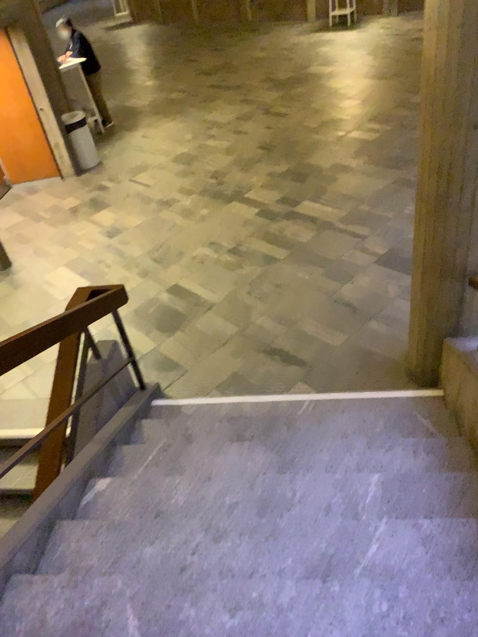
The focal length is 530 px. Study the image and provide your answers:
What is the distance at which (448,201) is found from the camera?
269 centimetres

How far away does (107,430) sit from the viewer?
316cm

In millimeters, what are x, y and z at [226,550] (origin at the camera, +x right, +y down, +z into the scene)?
(-44, 937, 2080)

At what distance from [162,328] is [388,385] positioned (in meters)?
1.95

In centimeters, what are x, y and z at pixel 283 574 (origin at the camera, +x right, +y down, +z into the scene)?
(17, 95, 191)

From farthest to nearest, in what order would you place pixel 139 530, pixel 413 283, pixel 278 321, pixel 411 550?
pixel 278 321
pixel 413 283
pixel 139 530
pixel 411 550

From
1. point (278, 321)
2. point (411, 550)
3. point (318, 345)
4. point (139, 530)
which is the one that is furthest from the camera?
point (278, 321)

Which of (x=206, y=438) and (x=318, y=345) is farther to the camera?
(x=318, y=345)

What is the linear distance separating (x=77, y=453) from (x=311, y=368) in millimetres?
1778

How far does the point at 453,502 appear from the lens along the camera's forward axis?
229 centimetres

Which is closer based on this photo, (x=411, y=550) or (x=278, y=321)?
(x=411, y=550)

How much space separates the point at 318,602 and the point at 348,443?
1.21 m

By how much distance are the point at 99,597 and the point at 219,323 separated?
280 centimetres

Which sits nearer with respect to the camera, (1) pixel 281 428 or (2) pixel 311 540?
(2) pixel 311 540

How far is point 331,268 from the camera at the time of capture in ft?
16.2

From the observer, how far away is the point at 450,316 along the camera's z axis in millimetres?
3047

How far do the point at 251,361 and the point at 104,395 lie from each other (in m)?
1.14

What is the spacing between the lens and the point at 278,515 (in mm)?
2266

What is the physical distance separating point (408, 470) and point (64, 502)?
1640 mm

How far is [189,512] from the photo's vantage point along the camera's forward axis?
7.79ft

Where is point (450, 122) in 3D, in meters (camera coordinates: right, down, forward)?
(0.99, -0.88, 2.47)

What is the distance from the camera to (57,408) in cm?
294

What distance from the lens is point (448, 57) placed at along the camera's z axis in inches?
91.3
